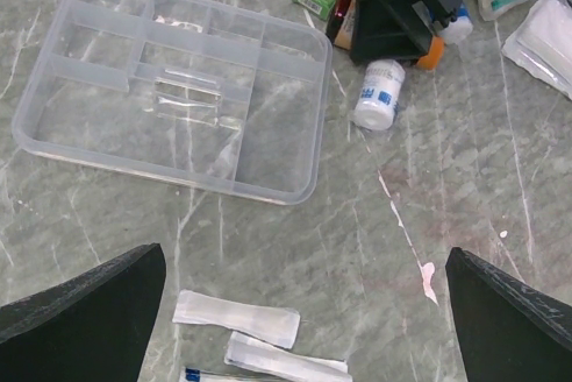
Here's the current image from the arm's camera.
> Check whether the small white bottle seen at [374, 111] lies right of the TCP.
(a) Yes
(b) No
(a) Yes
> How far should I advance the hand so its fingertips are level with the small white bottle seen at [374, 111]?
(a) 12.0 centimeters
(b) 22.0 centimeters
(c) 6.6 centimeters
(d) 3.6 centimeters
(b) 22.0 centimeters
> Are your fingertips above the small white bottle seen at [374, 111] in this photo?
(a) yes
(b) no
(b) no
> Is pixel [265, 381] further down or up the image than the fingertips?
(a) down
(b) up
(a) down
